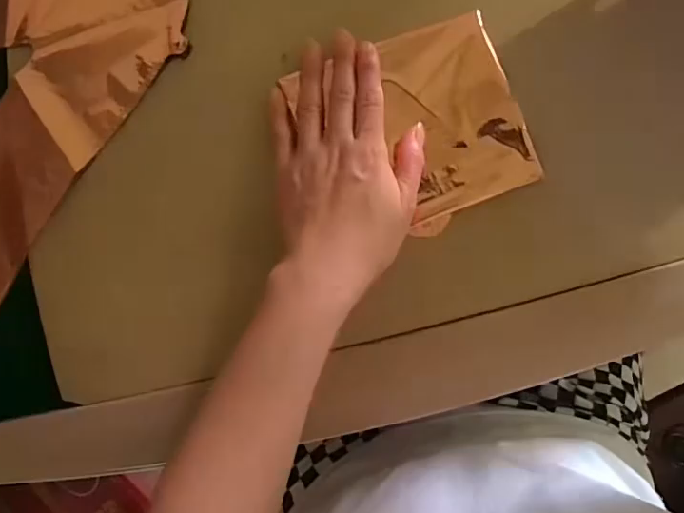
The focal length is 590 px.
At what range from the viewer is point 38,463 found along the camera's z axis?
15.05 inches

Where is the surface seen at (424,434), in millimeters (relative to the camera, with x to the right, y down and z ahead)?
(67, 150, 473)

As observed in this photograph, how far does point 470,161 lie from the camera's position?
1.225ft

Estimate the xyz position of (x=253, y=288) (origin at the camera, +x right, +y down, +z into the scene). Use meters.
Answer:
(-0.056, 0.020, 0.367)

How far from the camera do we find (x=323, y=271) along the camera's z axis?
1.081ft

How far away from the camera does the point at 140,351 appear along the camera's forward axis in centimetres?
37.6

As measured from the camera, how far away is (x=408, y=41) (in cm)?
36.9

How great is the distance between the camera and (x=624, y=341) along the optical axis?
0.439 metres

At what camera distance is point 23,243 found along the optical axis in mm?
389

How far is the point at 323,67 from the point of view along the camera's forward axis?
373 millimetres

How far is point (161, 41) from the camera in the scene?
377 mm

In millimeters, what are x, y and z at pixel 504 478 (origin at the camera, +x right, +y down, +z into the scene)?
(104, 146, 353)
